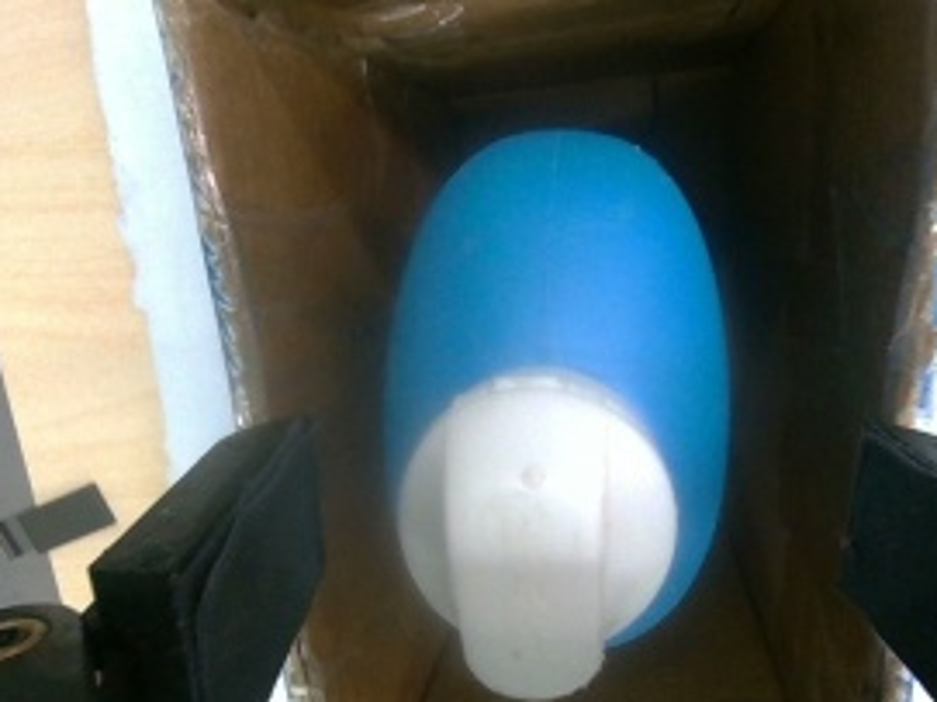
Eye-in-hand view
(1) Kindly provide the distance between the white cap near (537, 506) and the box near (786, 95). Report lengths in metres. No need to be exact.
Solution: 0.13 m
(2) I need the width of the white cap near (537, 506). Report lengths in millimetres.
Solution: 32 mm
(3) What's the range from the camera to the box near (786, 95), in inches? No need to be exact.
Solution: 6 in
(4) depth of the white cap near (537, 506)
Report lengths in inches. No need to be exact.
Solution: 3 in
